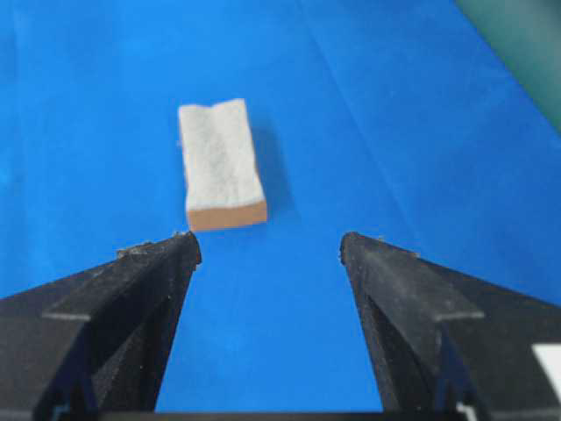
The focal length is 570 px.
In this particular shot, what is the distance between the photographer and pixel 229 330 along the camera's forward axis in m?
0.372

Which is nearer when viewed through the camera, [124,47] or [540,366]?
[540,366]

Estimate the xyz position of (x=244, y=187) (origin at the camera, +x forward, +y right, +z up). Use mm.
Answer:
(410, -24, 23)

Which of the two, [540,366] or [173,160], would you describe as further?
[173,160]

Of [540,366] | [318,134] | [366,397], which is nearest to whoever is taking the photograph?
[540,366]

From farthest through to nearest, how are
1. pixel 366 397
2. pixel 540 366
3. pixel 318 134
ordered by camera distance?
pixel 318 134, pixel 366 397, pixel 540 366

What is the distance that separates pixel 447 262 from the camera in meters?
0.400

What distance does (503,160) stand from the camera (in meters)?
0.456

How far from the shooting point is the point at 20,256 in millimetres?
408

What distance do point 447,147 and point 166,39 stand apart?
11.30 inches

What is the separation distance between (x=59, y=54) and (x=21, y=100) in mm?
66

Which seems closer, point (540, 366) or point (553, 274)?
point (540, 366)

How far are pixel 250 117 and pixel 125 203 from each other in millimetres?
132

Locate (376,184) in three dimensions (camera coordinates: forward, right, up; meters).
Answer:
(0.443, 0.077, 0.026)

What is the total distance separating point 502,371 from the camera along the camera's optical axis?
6.7 cm

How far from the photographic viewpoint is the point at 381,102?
498 mm

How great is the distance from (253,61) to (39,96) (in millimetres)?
196

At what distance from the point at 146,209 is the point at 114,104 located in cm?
12.4

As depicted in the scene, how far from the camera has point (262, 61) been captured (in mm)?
533

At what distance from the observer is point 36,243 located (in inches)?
16.31

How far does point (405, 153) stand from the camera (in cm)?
46.2

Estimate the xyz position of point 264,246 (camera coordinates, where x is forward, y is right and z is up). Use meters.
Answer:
(0.411, -0.009, -0.020)

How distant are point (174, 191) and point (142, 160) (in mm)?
44
